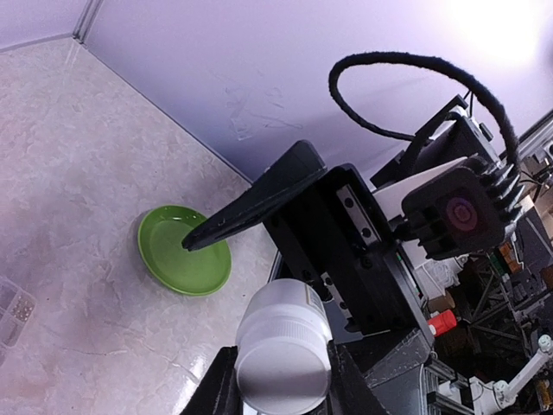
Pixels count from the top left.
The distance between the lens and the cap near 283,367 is 7.6 centimeters.
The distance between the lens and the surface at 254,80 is 63.2 centimeters.
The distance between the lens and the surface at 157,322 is 34.1 centimeters.
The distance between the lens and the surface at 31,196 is 31.0 centimeters.
